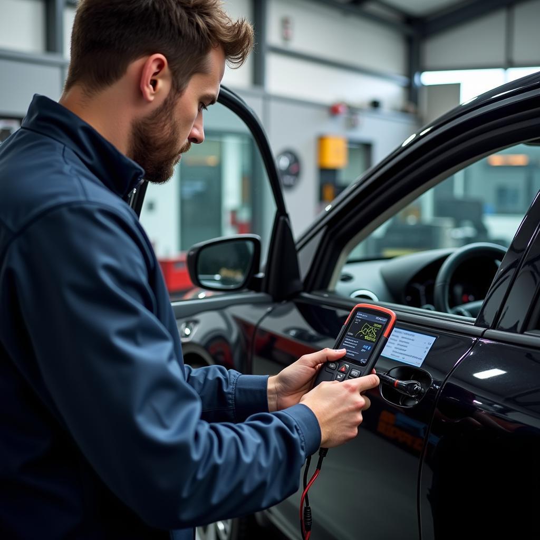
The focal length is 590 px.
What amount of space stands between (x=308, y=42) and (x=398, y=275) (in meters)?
8.11

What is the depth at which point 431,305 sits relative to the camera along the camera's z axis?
205cm

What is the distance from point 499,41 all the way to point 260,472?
1122 cm

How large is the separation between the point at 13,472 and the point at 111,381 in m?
0.23

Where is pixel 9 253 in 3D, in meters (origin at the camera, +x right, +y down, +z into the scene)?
(-0.33, -0.02, 0.74)

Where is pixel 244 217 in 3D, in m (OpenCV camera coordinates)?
(-0.36, -0.75, 8.38)

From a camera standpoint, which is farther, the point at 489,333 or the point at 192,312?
the point at 192,312

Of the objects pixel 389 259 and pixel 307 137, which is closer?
pixel 389 259

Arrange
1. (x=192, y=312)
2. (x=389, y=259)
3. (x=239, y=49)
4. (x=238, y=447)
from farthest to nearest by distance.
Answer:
(x=389, y=259)
(x=192, y=312)
(x=239, y=49)
(x=238, y=447)

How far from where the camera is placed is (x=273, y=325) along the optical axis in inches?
64.4

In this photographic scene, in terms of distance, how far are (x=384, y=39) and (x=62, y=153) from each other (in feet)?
36.8

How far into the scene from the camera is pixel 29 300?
0.74 metres

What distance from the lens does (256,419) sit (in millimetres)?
940

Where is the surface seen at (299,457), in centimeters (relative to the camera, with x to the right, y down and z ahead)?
(4, 28, 88)

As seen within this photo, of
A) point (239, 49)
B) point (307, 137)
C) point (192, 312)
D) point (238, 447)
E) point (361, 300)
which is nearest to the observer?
point (238, 447)

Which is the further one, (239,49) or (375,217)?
(375,217)

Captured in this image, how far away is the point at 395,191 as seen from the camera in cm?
152

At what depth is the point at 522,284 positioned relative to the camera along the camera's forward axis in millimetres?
1089

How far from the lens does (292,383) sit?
1.18 metres

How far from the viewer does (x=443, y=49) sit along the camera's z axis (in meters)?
11.3

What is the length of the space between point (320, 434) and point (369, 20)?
10.8 metres

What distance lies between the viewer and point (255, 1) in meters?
8.34

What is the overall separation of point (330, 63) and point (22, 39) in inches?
208
